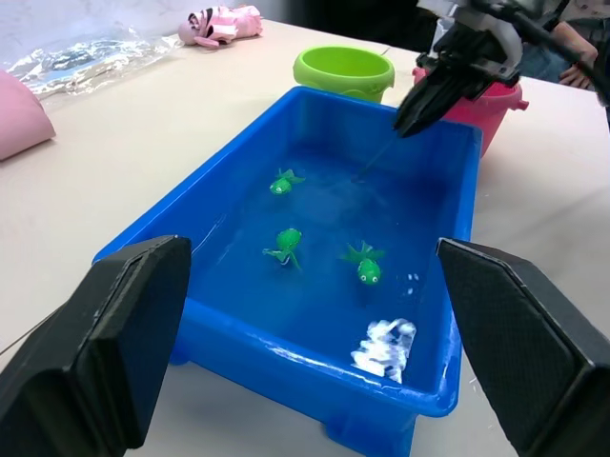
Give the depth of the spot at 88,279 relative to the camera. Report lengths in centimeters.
6.8 cm.
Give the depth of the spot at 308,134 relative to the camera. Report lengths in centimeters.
41.6 cm.
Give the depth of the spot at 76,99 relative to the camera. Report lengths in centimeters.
54.1 cm.
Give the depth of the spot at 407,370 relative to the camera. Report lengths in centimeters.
22.7 cm.
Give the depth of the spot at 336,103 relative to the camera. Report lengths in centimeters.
38.3 cm.
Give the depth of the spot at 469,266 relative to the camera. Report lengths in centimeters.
8.5 cm.
